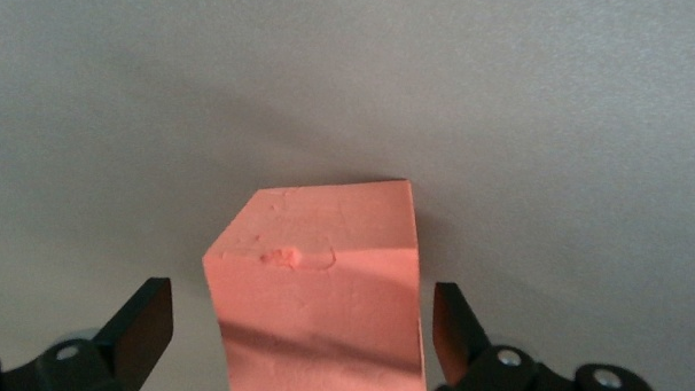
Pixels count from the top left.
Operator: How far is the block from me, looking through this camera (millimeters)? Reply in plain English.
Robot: From the lens, the block is about 122 millimeters away.
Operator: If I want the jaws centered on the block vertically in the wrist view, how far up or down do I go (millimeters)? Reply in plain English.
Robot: Measured in the wrist cam image, the block's vertical distance from the end effector's aim line is 30 millimeters up.
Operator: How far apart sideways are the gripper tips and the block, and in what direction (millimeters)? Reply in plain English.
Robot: In the left-right direction, the block is displaced from the claw by 5 millimeters to the right.
